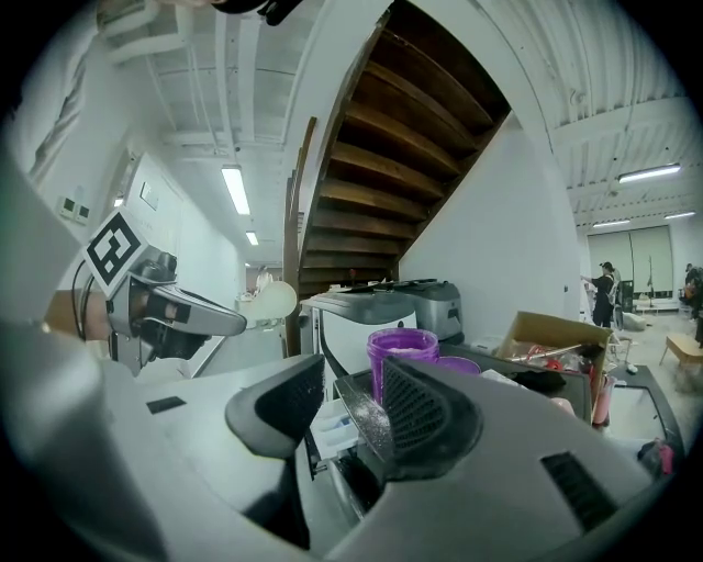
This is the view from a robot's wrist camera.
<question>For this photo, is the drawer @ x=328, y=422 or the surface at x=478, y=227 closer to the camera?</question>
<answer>The drawer @ x=328, y=422 is the nearer one.</answer>
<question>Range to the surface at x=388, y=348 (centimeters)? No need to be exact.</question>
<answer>About 45 cm.</answer>
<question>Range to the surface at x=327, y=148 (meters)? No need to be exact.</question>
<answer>That's 0.86 m.</answer>
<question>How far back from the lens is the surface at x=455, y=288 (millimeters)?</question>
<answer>About 1256 mm from the camera.</answer>
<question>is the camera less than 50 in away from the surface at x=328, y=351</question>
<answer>yes</answer>
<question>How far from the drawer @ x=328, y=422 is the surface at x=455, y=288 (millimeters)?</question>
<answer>Around 1319 mm.</answer>
